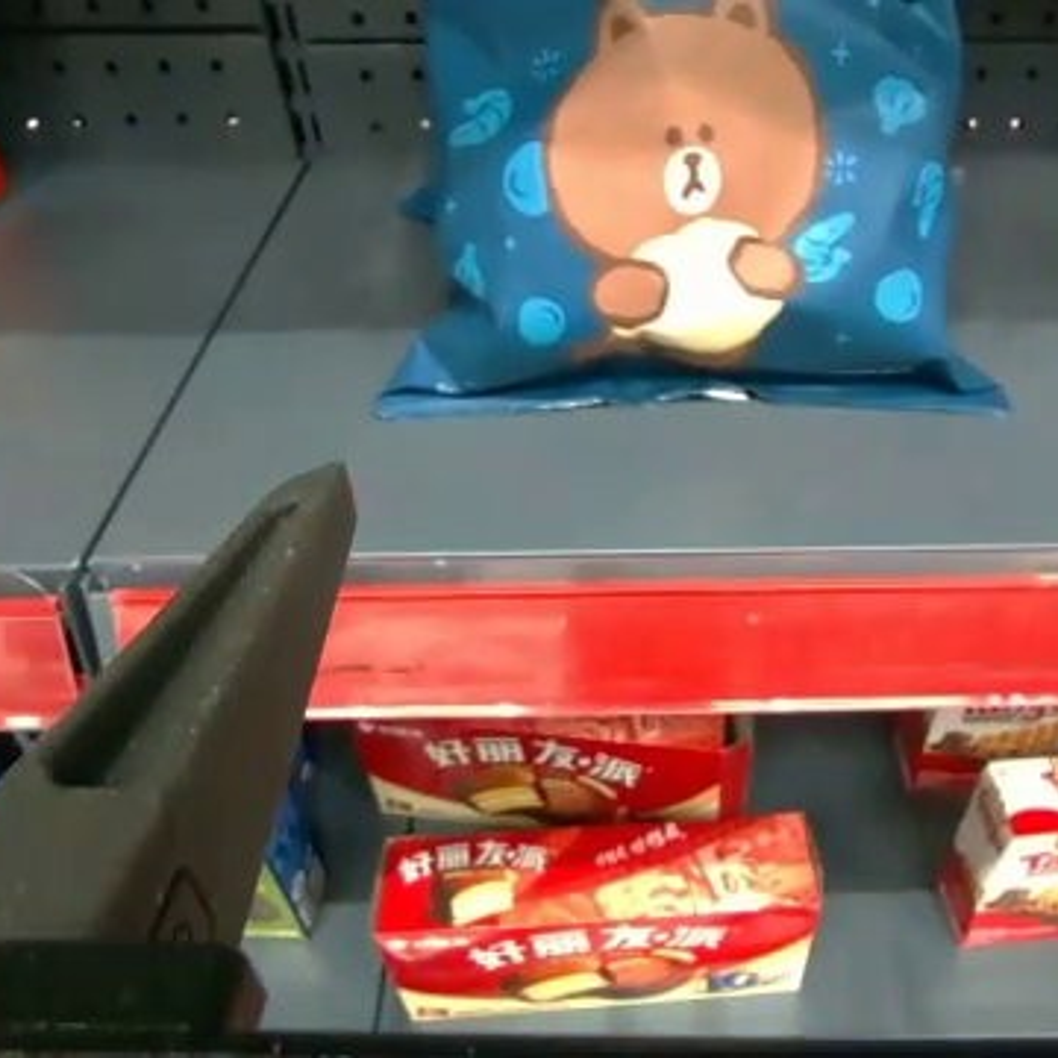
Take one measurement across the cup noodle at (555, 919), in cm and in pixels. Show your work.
Physical span ≈ 24.0 cm
Edge pixels: (376, 932), (819, 900)
Span in the image = √((819 - 376)² + (932 - 900)²) = 444 px
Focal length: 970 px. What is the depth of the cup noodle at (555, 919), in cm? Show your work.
Distance = focal length · physical span / span in the image = 970 · 24.0 / 444 = 52.4 cm
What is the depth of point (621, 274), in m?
0.299
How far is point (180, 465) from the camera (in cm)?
31.1
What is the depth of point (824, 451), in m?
0.323
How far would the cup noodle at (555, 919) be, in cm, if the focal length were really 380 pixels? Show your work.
Distance = focal length · physical span / span in the image = 380 · 24.0 / 444 = 20.5 cm
